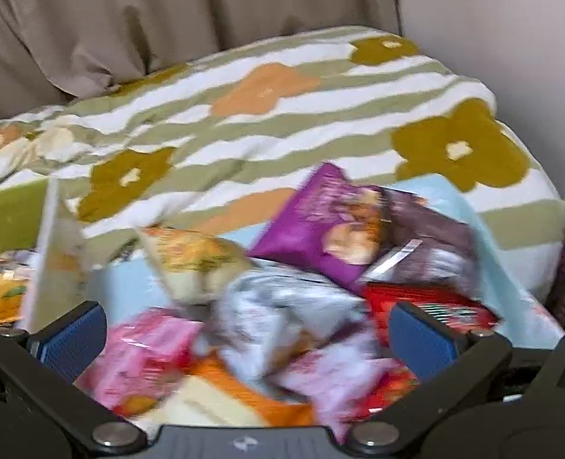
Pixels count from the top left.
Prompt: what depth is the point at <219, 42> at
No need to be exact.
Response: 56in.

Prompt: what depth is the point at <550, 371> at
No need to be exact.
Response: 3in.

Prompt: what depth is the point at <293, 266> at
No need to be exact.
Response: 15in.

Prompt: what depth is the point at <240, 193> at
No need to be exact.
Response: 32in.

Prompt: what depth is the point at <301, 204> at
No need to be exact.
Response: 16in.

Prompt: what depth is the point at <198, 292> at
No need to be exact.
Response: 13in.

